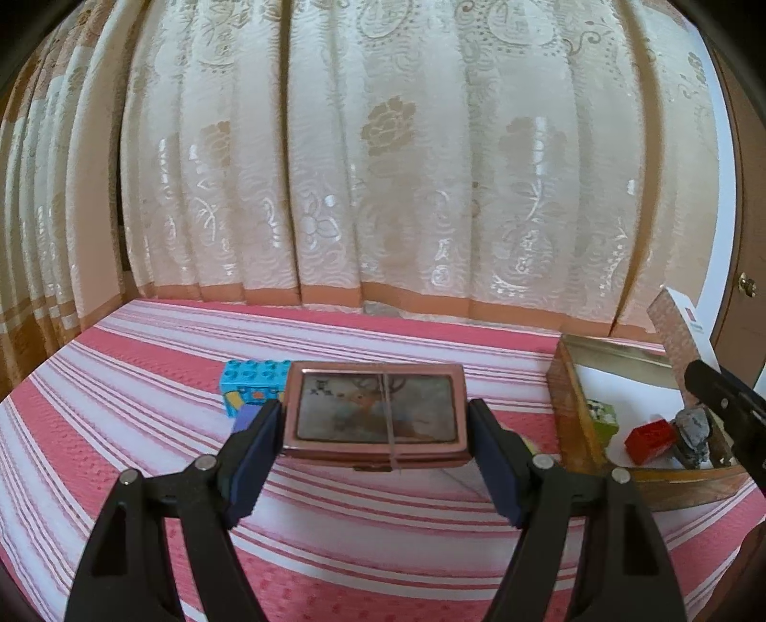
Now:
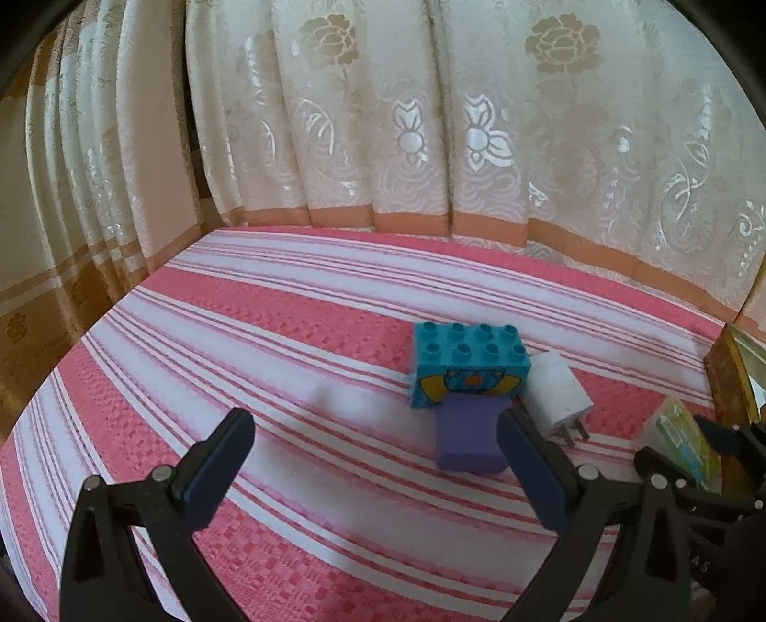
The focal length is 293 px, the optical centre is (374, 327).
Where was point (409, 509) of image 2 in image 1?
hidden
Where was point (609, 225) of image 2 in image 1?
[431, 276]
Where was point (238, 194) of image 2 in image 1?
[150, 270]
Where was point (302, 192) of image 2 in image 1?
[195, 272]
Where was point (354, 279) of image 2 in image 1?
[219, 340]
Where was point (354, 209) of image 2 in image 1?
[230, 287]
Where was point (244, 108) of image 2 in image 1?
[156, 199]
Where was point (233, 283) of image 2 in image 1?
[140, 342]
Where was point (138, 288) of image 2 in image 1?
[73, 342]
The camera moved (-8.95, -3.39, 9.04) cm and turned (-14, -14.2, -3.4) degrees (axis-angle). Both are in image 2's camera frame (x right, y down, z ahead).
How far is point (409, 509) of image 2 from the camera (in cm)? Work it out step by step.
In image 1: hidden, so can't triangulate
Estimated depth ≈ 12.2 cm
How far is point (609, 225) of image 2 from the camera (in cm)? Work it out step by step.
In image 1: (431, 276)
Lens distortion: too large to triangulate
Estimated depth ≈ 23.6 cm
